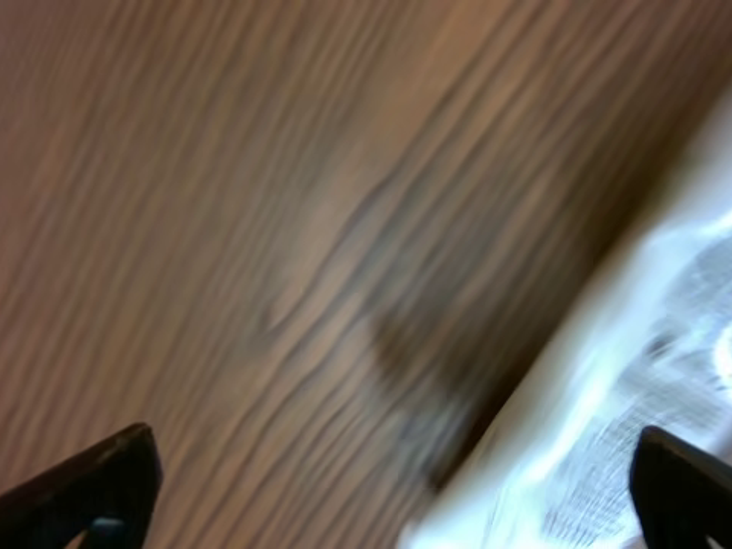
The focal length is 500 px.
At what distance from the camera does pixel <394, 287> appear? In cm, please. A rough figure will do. Around 20 centimeters
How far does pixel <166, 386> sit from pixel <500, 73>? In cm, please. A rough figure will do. Around 19 centimeters
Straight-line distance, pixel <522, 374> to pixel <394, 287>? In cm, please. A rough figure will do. Around 6 centimeters
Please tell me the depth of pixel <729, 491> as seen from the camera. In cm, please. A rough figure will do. Around 6 centimeters
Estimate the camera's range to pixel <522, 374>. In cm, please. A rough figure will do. Around 19 centimeters
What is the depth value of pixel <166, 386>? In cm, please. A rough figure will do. Around 22 centimeters
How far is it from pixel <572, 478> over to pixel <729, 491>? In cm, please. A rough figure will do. Around 12 centimeters
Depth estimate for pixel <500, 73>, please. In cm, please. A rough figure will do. Around 18 centimeters
